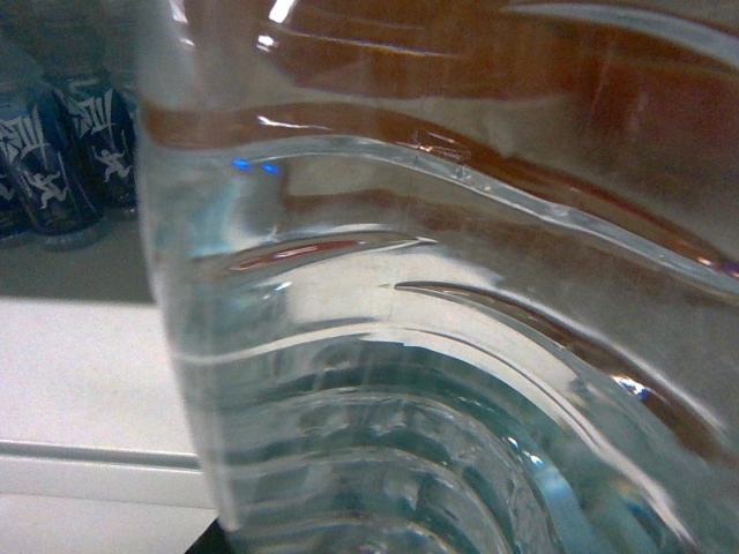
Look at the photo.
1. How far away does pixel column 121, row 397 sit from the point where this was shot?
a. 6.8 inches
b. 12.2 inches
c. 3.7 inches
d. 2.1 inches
b
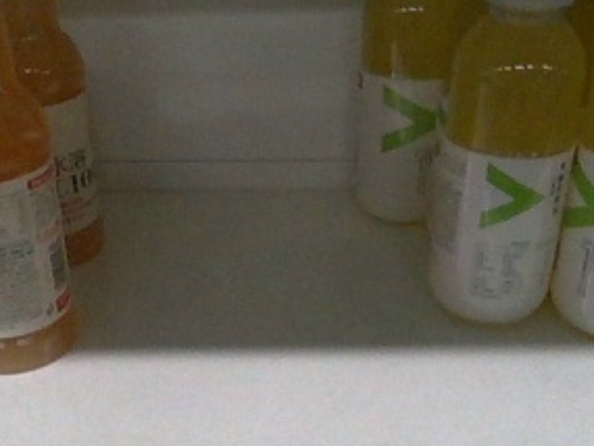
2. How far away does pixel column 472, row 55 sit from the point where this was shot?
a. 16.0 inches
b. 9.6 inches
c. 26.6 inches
a
